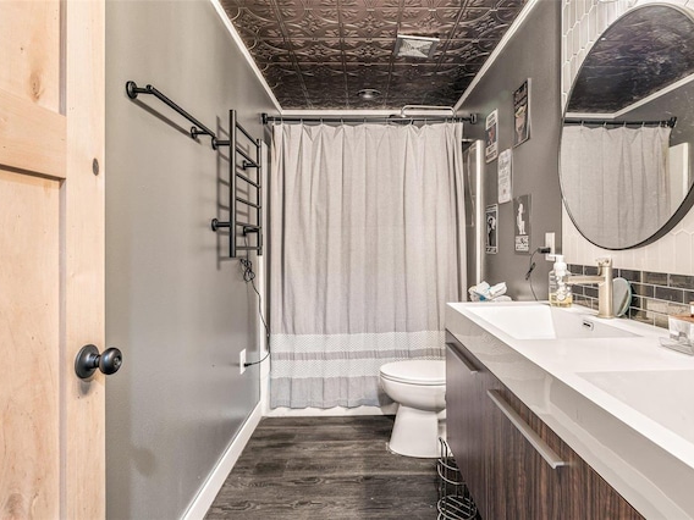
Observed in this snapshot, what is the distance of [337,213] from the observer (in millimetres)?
2700

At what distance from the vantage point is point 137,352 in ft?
3.97

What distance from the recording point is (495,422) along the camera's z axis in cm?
107

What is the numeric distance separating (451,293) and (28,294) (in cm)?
239

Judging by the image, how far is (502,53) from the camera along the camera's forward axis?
2.18m

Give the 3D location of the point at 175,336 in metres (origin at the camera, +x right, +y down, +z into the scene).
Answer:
(-0.61, 0.27, 1.45)

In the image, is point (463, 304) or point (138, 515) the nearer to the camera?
point (138, 515)

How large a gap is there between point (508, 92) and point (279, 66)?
137cm

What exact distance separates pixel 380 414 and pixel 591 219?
1932 millimetres

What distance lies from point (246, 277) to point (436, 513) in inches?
60.1

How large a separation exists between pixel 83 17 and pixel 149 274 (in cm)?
73

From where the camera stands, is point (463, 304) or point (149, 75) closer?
point (149, 75)

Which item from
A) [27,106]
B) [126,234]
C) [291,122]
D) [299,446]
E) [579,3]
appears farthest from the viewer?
[291,122]

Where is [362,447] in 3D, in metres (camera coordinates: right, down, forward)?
(0.09, 1.08, 2.29)

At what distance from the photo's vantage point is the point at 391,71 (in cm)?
252

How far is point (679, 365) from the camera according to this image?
2.44 feet

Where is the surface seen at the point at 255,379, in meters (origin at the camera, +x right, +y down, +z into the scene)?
(-0.58, 0.77, 2.58)

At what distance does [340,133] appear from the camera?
271 cm

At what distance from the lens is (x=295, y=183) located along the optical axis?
8.90 ft

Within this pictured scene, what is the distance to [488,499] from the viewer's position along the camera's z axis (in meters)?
1.15

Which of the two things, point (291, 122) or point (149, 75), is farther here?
point (291, 122)

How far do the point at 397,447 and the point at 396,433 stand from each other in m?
0.07

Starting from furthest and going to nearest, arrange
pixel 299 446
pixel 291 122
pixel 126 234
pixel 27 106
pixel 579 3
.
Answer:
pixel 291 122
pixel 299 446
pixel 579 3
pixel 126 234
pixel 27 106
